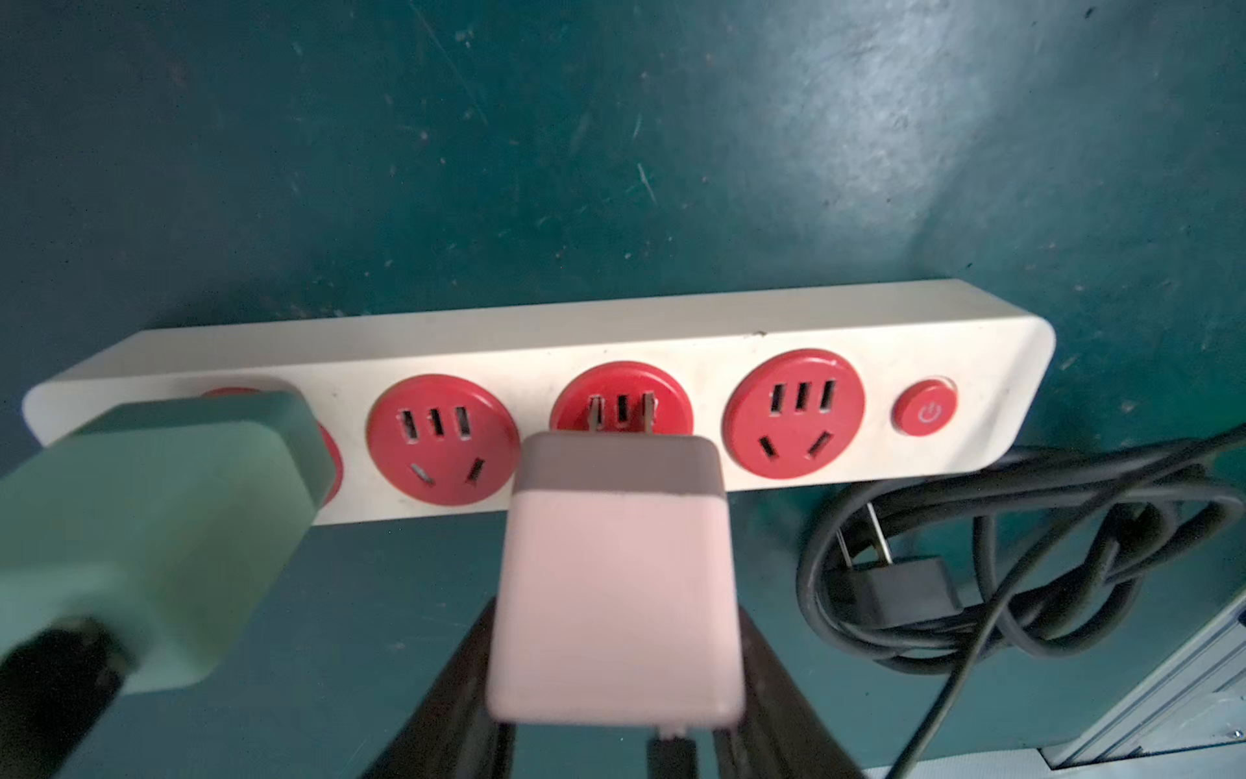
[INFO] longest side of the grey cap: 38 mm
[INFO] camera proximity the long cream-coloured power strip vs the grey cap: The grey cap
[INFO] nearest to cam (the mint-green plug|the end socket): The mint-green plug
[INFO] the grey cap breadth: 11 mm
